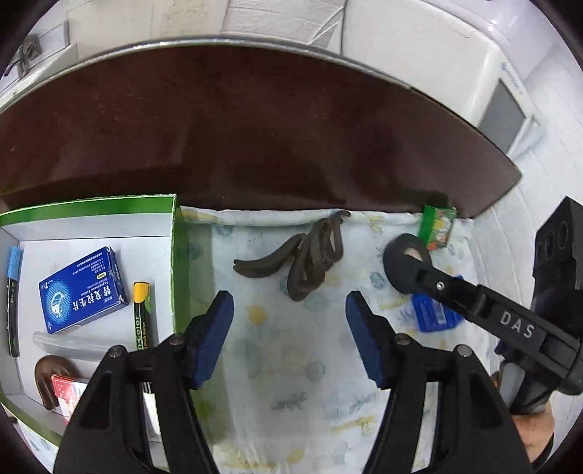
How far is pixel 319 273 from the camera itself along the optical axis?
0.190 meters

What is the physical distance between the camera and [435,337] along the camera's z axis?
218 mm

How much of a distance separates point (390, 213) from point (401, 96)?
0.556 ft

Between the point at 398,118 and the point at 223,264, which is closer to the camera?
the point at 398,118

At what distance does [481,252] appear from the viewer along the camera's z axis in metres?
0.304

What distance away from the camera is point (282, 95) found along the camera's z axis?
10.3 centimetres

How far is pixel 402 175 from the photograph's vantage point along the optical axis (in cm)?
18.5

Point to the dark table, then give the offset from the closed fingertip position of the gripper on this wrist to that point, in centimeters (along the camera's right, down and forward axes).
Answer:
(254, 127), offset (-2.3, -10.2, -0.7)

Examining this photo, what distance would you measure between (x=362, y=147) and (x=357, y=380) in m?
0.205

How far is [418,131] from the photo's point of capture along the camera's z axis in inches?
5.22

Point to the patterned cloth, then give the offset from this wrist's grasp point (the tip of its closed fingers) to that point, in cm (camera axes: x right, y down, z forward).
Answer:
[291, 364], offset (0.0, 7.4, 3.8)

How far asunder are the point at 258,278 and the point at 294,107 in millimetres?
140

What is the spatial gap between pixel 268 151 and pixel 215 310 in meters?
0.107

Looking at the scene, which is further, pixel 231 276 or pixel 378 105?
pixel 231 276

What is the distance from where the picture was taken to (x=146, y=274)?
0.535 feet

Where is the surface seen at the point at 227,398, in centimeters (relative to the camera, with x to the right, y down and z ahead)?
(-5.3, 13.1, 14.2)

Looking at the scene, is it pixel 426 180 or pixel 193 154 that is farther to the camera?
pixel 426 180

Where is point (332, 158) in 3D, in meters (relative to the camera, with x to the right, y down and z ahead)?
(0.030, -0.058, 0.157)

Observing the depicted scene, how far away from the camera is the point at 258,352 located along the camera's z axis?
0.167m

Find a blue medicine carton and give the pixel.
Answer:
(82,289)

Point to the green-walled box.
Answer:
(173, 255)
